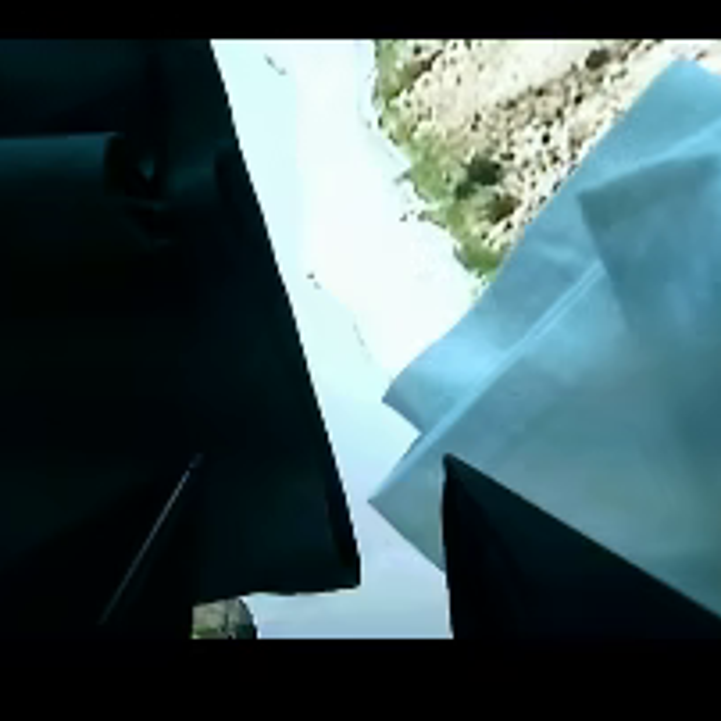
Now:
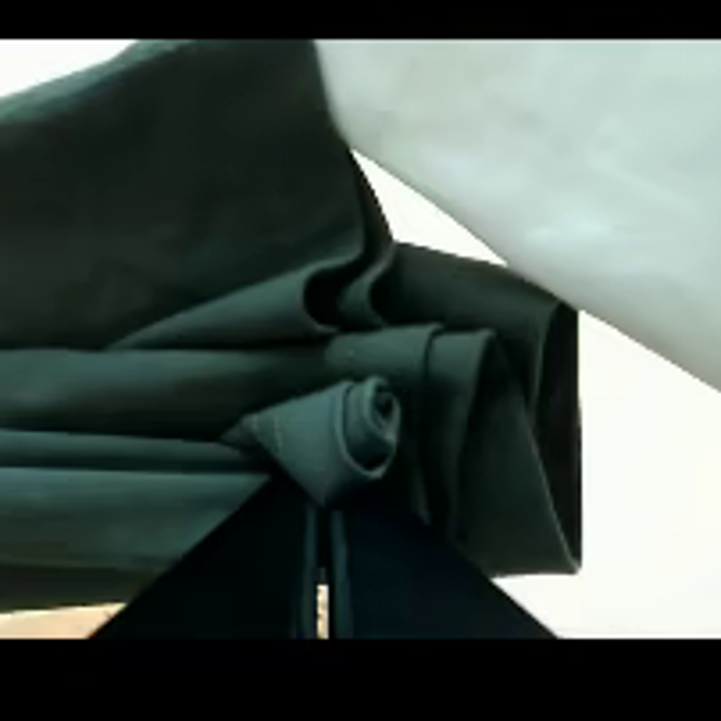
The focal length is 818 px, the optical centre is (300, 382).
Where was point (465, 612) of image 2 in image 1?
on the gripper
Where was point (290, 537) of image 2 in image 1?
on the gripper
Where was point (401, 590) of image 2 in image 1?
on the gripper
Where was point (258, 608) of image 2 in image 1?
on the gripper
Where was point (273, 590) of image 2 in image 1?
on the gripper
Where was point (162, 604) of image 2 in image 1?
on the gripper
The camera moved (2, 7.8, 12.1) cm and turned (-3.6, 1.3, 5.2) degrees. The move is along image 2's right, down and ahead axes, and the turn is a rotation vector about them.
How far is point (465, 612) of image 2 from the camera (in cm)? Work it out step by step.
Same point in image 1: it moves with the camera, so can't triangulate
Estimated depth ~ 10.2 cm
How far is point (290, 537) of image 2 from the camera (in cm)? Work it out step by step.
Same point in image 1: it moves with the camera, so can't triangulate
Estimated depth ~ 12.5 cm
